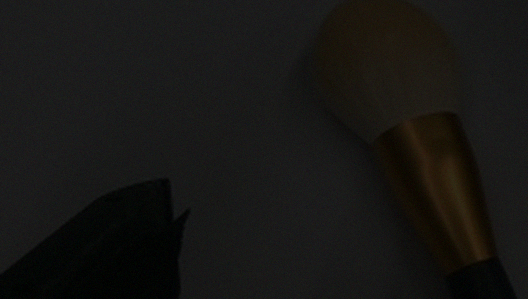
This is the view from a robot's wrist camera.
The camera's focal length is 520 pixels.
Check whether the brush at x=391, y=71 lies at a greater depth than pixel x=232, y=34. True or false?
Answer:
false
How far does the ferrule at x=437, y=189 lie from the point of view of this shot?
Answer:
14.1 centimeters
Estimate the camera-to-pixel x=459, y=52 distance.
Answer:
18.8 centimeters
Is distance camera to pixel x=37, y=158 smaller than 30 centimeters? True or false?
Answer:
true
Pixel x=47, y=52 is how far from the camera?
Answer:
20.3 centimeters
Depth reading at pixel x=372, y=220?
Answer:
16.0 centimeters
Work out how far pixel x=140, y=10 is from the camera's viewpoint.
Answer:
20.9 centimeters
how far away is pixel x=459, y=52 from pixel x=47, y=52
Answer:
14.9 centimeters
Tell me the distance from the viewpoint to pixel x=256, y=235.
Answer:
16.2 centimeters
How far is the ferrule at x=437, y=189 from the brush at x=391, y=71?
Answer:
3.7 centimeters
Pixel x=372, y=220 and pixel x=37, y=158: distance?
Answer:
10.9 centimeters
